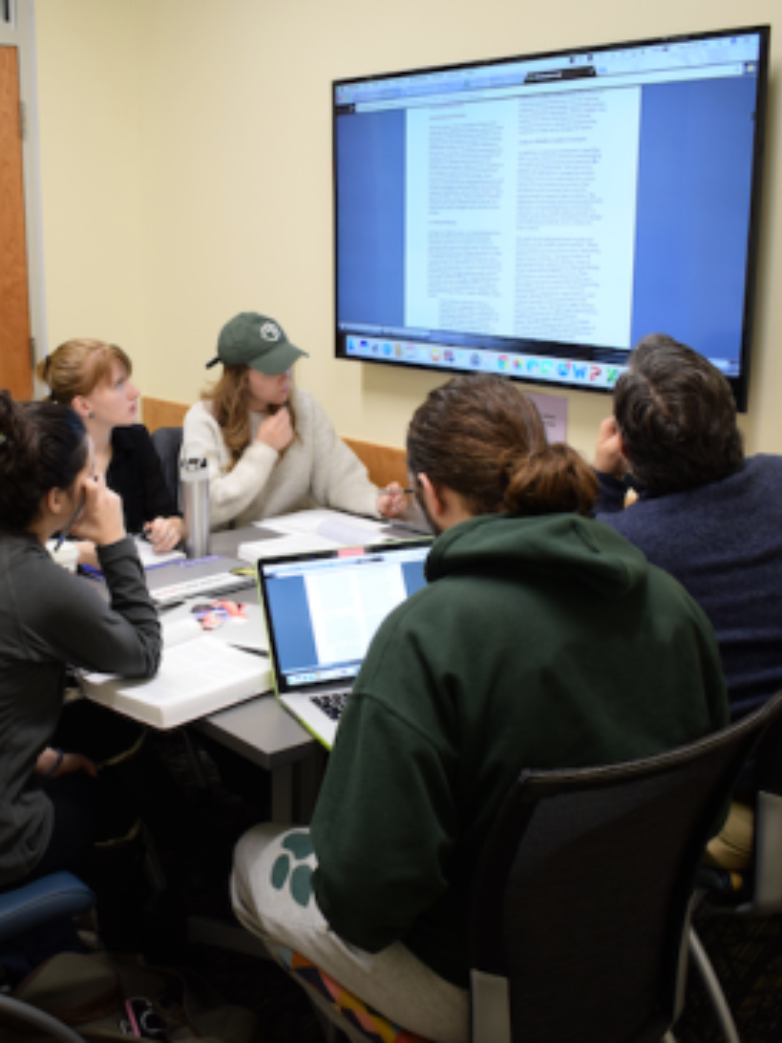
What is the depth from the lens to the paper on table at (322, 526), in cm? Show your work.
Edges: (264, 519), (380, 540)
Actual span across the view ≈ 30.7 cm
Apparent span = √((380 - 264)² + (540 - 519)²) = 118 px
Focal length ≈ 1140 px
Depth = focal length · actual span / apparent span = 1140 · 30.7 / 118 = 296.6 cm
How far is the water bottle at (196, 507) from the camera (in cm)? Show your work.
Edges: (193, 456), (197, 557)
Actual span across the view ≈ 23.7 cm
Apparent span = √((197 - 193)² + (557 - 456)²) = 101 px
Depth = focal length · actual span / apparent span = 1140 · 23.7 / 101 = 267.5 cm
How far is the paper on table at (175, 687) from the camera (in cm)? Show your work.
Edges: (109, 708), (264, 657)
Actual span across the view ≈ 27.8 cm
Apparent span = √((264 - 109)² + (708 - 657)²) = 163 px
Depth = focal length · actual span / apparent span = 1140 · 27.8 / 163 = 194.4 cm
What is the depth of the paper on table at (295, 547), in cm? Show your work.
Edges: (236, 555), (327, 539)
Actual span across the view ≈ 22.5 cm
Apparent span = √((327 - 236)² + (555 - 539)²) = 92 px
Depth = focal length · actual span / apparent span = 1140 · 22.5 / 92 = 278.8 cm
